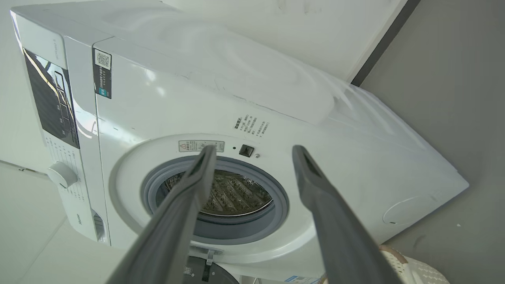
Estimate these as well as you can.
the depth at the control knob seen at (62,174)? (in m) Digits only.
0.38
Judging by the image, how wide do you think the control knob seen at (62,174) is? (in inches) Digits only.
2
